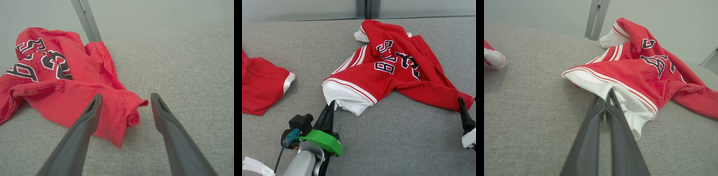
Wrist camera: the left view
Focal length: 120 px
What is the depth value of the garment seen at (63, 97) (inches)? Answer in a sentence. The garment seen at (63, 97) appears at a camera distance of 6.4 in.
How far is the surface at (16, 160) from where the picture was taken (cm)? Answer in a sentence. Along the camera's viewing axis, the surface at (16, 160) is 15.0 cm out.
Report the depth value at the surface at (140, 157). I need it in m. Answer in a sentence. The surface at (140, 157) has a depth from the camera of 0.118 m.
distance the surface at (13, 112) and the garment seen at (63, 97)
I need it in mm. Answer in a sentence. The 3D distance between the surface at (13, 112) and the garment seen at (63, 97) comes to 116 mm.
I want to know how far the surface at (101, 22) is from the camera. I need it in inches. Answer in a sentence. The range from the camera to the surface at (101, 22) is 23.6 in.
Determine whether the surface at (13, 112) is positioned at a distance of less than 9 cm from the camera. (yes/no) no
